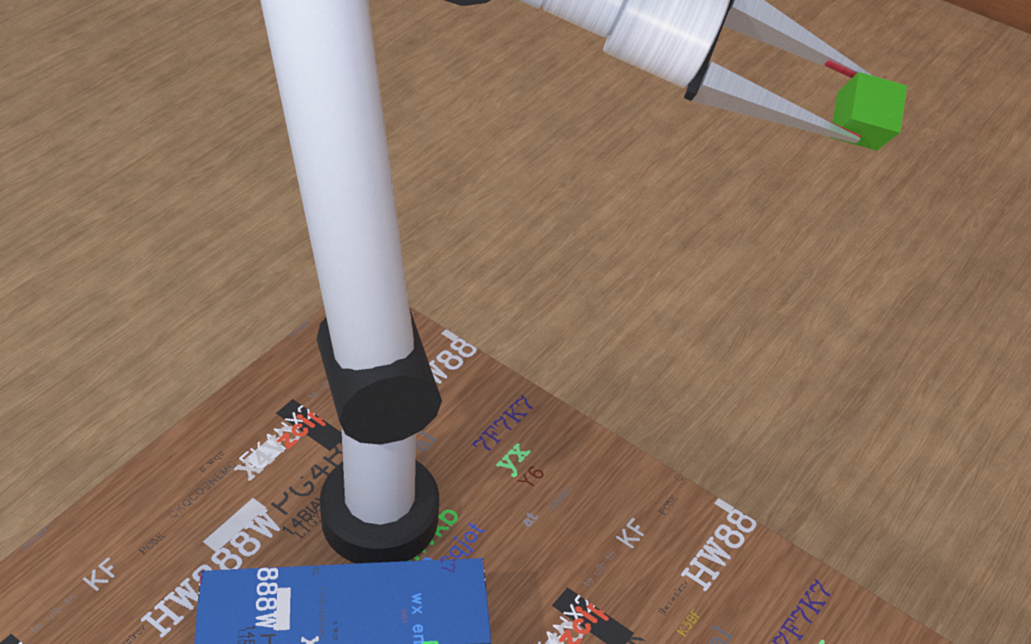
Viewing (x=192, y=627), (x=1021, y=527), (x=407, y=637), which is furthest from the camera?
(x=1021, y=527)

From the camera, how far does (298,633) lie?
2.903 feet

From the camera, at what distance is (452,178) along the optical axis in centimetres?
233.5

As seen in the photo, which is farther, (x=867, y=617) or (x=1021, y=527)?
(x=1021, y=527)

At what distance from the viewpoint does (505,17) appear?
2705 mm

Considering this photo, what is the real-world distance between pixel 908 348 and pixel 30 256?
1470mm

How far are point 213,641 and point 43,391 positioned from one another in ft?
3.86

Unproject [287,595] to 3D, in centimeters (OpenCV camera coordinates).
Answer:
(-16.2, 19.4, 90.5)

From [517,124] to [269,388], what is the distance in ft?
4.65

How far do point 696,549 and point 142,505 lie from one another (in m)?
0.45

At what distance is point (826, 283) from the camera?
7.260 ft

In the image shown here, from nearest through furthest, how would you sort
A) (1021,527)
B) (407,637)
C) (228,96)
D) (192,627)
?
1. (407,637)
2. (192,627)
3. (1021,527)
4. (228,96)

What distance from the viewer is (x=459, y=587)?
0.92 m

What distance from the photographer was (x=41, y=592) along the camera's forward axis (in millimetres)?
974

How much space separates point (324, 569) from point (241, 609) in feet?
0.21

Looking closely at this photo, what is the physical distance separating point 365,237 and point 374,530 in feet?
1.01

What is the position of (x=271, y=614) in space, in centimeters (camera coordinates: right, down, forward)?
(-17.1, 20.5, 89.4)

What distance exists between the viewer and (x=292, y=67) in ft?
2.22

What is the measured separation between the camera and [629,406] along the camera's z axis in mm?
1992

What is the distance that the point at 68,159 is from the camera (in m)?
2.30

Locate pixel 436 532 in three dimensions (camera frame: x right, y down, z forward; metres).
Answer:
(-0.064, 0.171, 1.036)

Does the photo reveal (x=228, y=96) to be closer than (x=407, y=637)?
No
